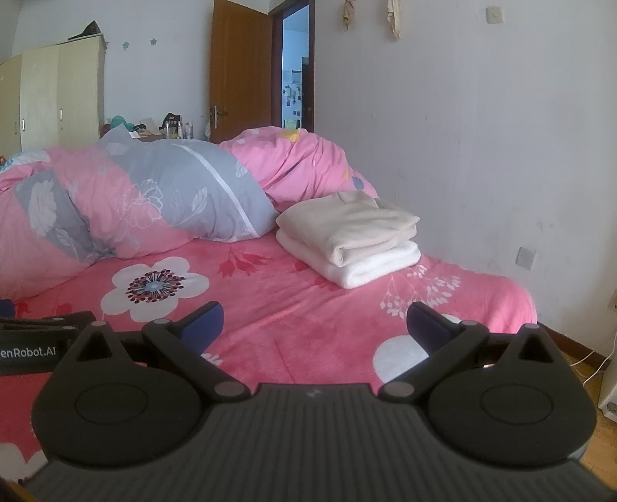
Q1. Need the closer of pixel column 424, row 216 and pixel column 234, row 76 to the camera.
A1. pixel column 424, row 216

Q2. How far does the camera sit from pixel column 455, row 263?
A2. approx. 1.37 m

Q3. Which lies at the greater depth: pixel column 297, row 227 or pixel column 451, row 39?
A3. pixel column 451, row 39

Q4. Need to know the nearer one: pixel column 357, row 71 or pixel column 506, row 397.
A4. pixel column 506, row 397

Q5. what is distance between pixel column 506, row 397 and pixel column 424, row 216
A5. approx. 1.55 m

